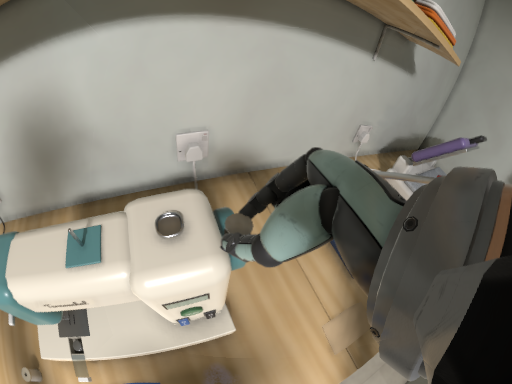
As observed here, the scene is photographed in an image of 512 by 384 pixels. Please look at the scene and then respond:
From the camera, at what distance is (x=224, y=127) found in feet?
1.75

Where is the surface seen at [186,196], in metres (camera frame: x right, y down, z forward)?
(-0.081, 0.005, 0.238)

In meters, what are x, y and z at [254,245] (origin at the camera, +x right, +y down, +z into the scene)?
(-0.001, 0.026, 0.099)

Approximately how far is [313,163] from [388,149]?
46.35 inches

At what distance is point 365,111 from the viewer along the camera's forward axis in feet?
2.31

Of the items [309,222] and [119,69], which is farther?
[119,69]

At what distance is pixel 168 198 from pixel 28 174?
1.703ft

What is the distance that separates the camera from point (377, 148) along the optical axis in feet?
3.11

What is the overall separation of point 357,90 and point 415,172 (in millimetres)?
524

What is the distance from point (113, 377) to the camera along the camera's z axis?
0.23 m

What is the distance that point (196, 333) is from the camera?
29.9 cm

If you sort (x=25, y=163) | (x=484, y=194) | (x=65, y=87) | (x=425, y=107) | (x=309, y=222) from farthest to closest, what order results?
(x=425, y=107) > (x=25, y=163) > (x=65, y=87) > (x=309, y=222) > (x=484, y=194)

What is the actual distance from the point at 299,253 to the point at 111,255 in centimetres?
18.5

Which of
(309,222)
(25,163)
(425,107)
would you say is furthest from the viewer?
(425,107)

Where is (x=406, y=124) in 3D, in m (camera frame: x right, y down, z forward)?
(0.811, -0.364, 0.902)

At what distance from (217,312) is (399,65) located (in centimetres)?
95.7

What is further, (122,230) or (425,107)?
(425,107)

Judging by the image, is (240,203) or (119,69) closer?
(119,69)

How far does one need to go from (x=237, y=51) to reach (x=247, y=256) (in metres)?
0.45

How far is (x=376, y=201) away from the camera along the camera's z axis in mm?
60

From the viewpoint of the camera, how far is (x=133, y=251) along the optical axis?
0.18 m

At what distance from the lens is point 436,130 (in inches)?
41.13

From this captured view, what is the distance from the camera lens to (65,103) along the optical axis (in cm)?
29.2
